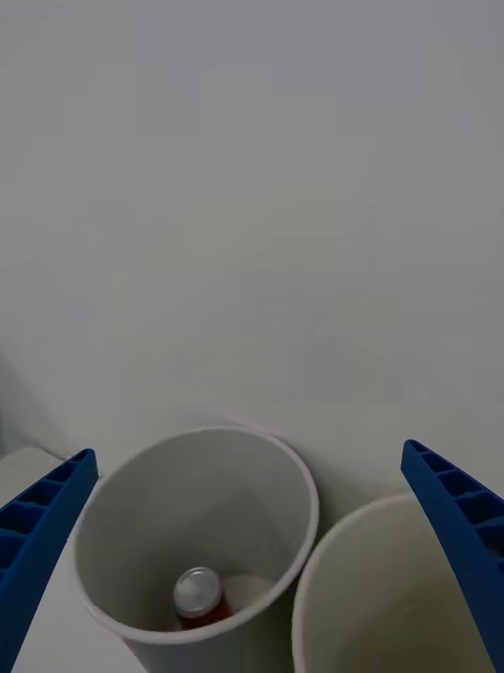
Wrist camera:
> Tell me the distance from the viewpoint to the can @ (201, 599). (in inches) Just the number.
15.4
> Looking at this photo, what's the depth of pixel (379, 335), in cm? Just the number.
29.9
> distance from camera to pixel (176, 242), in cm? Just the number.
36.8
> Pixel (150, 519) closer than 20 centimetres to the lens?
no
